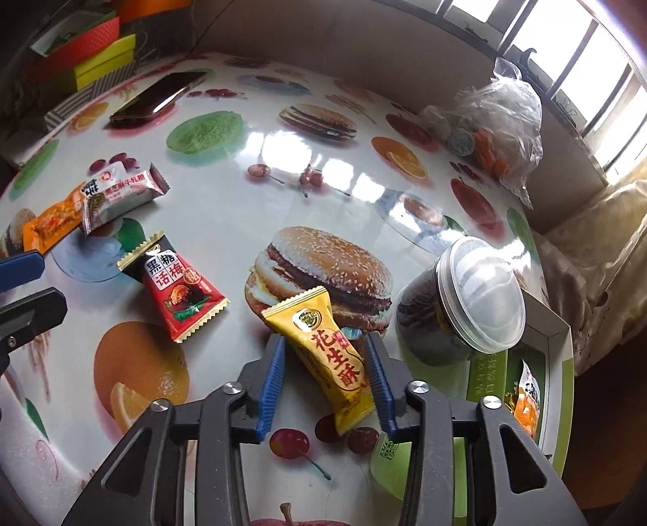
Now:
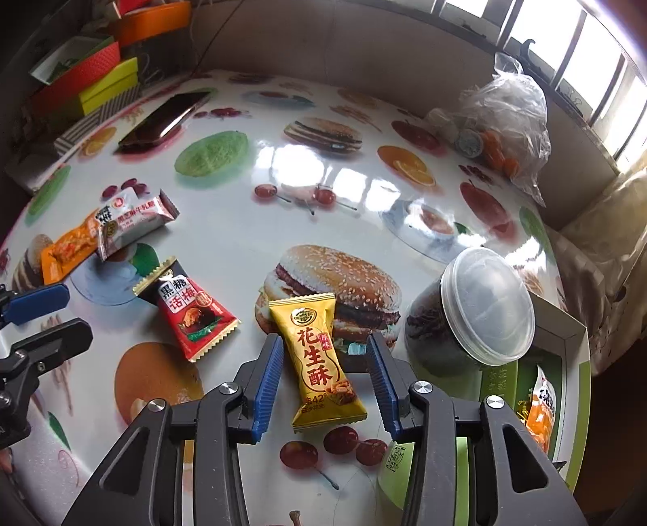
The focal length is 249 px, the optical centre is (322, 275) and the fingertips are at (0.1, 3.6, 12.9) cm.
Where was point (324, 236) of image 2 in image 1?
[317, 218]
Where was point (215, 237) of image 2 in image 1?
[205, 214]
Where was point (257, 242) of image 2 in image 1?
[249, 221]
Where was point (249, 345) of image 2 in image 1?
[238, 325]
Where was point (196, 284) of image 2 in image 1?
[185, 260]
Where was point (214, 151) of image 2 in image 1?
[207, 130]
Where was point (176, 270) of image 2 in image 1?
[164, 245]
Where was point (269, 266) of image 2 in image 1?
[260, 246]
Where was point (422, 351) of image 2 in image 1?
[413, 339]
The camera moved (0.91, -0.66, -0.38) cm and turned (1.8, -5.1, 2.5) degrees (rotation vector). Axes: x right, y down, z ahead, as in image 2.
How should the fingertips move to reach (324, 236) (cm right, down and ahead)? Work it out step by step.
In image 1: (317, 218)
Lens distortion: small
Corrected for the turn = (317, 218) rotated by (-1.8, 5.1, -2.5) degrees = (337, 226)
Shift in x = 337 - 324 = 13 px
Pixels from centre = 337 - 322 = 15 px
Depth = (focal length * move right - pixels from centre * move ahead) / shift = (249 * 0.91 - 15 * (-0.38)) / 13 = (226.59 - (-5.7)) / 13 = 232.29 / 13 = 17.9 cm
Right of the camera = (x - centre x) * depth / focal length = (324 - 322) * 17.9 / 249 = 0.1 cm
Down from the camera = (y - centre y) * depth / focal length = (236 - 275) * 17.9 / 249 = -2.8 cm
Offset = (right, down, depth) - fingertips = (0.1, -2.8, 17.9) - (0.1, 3.6, 12.9) = (0.0, -6.4, 5.0) cm
Would the fingertips close on that exact spot? no
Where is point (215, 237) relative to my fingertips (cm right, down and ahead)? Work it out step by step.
In image 1: (205, 214)
Lens distortion: too large to triangulate
Depth by eye: about 17.0 cm
Right of the camera: about -7.9 cm
Down from the camera: about -2.8 cm
Offset = (right, down, depth) - fingertips = (-7.9, -2.8, 17.0) - (0.1, 3.6, 12.9) = (-8.0, -6.4, 4.1) cm
Would the fingertips close on that exact spot? no
